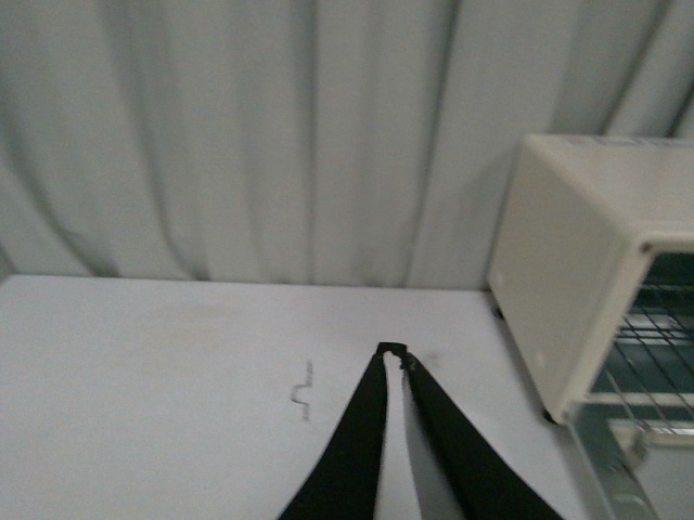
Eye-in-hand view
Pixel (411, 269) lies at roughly 0.518 m from the camera.
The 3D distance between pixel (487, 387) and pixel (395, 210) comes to 0.203 m.
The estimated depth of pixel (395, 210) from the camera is 0.469 m.
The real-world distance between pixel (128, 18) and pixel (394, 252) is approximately 0.345 m.
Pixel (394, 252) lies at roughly 0.507 m from the camera.
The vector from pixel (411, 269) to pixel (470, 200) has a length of 0.109 m.
